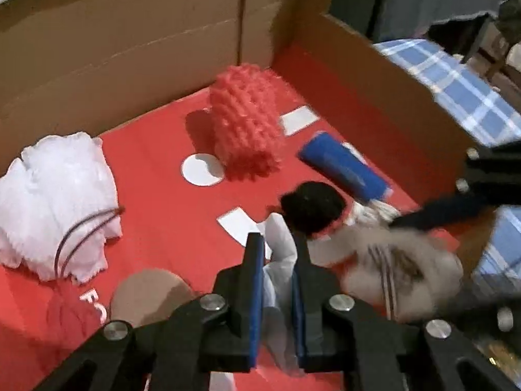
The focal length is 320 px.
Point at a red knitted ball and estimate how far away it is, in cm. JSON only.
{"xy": [249, 140], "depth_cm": 21.2}
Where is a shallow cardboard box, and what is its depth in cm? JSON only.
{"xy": [92, 49], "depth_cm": 18.1}
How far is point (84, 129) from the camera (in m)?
0.221
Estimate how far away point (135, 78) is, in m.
0.225
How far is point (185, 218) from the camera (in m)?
0.208
